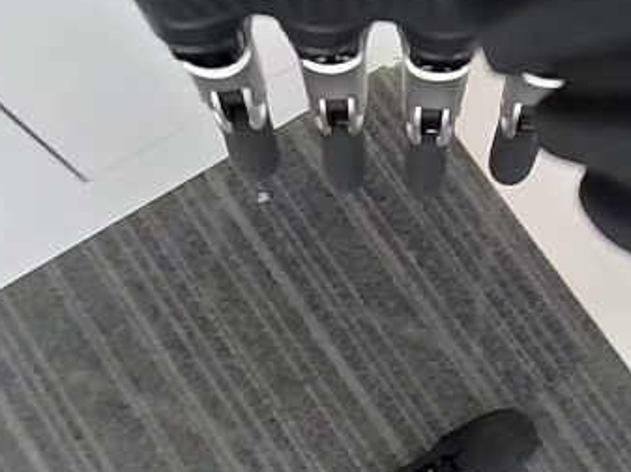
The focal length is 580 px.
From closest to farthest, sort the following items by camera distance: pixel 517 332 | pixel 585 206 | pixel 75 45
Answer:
pixel 585 206, pixel 75 45, pixel 517 332

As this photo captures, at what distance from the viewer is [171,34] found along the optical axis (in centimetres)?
12.4

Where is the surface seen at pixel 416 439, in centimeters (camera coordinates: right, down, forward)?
(10.4, 21.4, 59.2)

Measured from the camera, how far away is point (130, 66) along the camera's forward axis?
0.533m

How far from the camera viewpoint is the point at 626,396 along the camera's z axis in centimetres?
56.6

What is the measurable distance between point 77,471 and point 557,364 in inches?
20.05

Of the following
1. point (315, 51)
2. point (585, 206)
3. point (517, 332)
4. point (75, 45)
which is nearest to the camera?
point (585, 206)

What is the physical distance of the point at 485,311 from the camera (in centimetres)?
61.6

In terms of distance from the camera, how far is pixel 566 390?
578mm

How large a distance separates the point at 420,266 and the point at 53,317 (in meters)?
0.395

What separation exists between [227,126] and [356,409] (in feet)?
1.612

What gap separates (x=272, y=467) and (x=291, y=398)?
0.073 m

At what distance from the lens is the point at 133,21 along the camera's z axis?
1.628ft

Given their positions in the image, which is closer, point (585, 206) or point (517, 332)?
point (585, 206)

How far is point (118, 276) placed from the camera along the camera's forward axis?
0.694 metres

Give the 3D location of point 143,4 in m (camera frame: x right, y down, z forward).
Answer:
(-0.025, -0.035, 0.104)

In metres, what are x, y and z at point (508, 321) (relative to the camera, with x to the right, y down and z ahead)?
(0.210, 0.092, 0.609)

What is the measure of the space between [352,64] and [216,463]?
1.791 ft

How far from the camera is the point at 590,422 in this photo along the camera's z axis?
1.853ft

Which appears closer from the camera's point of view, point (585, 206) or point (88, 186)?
point (585, 206)

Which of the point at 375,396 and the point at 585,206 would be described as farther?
the point at 375,396

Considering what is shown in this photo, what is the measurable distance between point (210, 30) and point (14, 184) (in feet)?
1.732

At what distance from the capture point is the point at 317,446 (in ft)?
1.986
